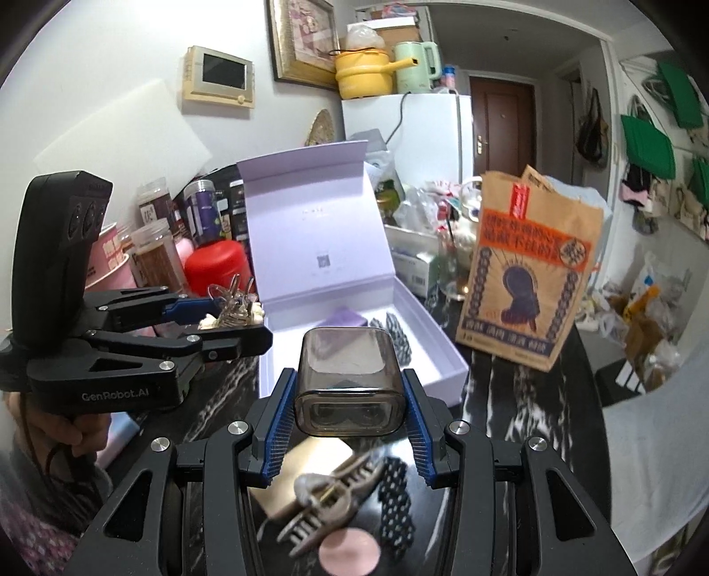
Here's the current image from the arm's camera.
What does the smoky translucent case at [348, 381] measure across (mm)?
41
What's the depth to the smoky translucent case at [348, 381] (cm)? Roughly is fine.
10
